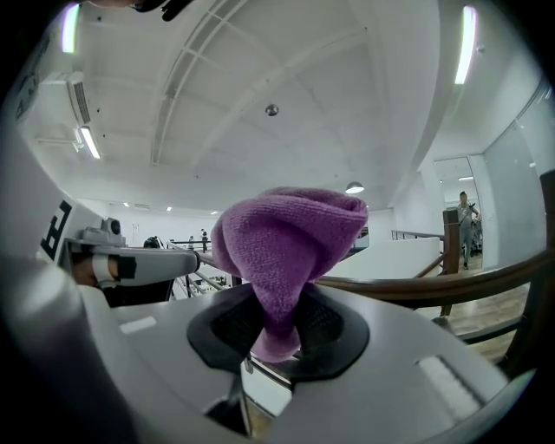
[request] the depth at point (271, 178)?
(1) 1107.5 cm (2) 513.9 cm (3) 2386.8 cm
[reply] (2) 513.9 cm
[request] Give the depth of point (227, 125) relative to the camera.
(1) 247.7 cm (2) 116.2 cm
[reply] (1) 247.7 cm
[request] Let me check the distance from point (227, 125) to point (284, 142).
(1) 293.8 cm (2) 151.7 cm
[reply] (2) 151.7 cm
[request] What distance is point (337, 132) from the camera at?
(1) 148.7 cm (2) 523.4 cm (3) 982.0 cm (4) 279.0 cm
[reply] (4) 279.0 cm
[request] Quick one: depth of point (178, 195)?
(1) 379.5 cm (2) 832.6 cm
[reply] (1) 379.5 cm
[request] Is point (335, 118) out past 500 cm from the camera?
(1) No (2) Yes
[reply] (1) No
